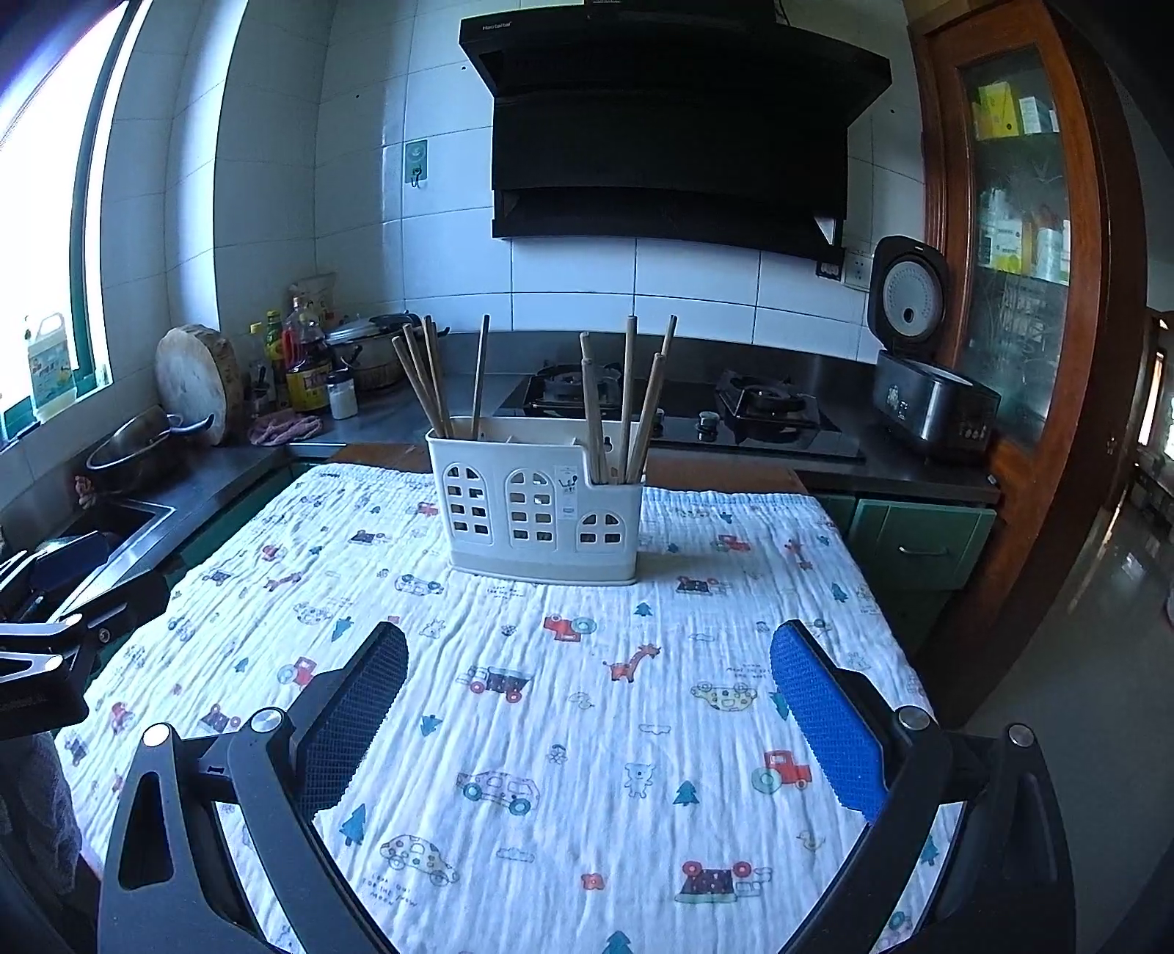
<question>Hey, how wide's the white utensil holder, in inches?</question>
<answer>7.4 inches</answer>
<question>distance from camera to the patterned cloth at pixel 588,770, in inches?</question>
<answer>10.2 inches</answer>
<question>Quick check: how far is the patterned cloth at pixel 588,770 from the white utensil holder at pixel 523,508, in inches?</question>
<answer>9.0 inches</answer>
